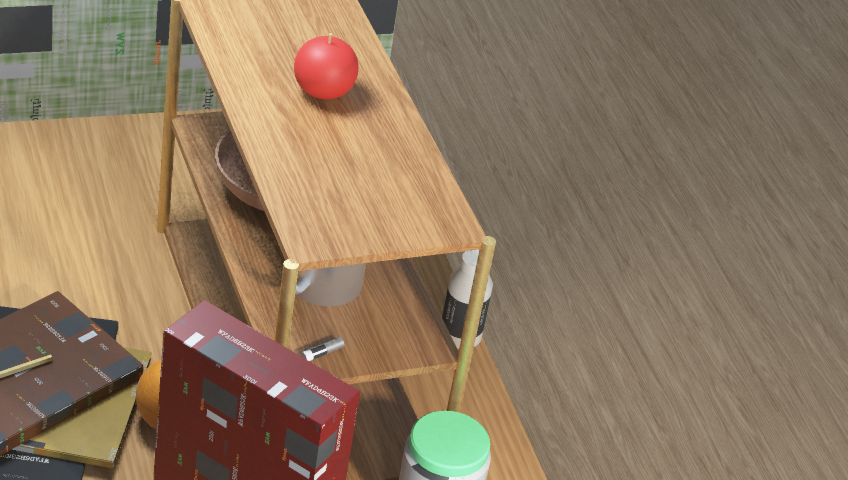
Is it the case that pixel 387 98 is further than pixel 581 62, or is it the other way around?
pixel 581 62

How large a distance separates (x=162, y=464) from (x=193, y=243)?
17.90 inches

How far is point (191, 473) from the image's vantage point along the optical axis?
5.637 ft

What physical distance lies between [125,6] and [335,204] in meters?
0.601

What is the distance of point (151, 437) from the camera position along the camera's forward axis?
1.920 meters

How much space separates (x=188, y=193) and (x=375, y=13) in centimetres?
33.1

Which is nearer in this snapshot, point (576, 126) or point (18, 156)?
point (18, 156)

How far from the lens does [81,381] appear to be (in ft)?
6.277

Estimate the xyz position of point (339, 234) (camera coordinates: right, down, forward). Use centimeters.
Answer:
(-7.6, -0.5, 171.2)

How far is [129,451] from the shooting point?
74.83 inches

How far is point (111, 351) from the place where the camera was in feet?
6.405

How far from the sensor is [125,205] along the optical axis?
219.4cm

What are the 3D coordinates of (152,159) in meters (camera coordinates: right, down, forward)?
(-0.325, -0.096, 2.266)

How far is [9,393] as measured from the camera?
1.887 meters

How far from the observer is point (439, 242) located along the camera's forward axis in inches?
67.82

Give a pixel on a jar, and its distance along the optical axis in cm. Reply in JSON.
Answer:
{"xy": [446, 448], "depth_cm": 179.4}

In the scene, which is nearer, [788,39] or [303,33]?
[303,33]

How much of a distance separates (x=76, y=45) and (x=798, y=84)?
1947mm
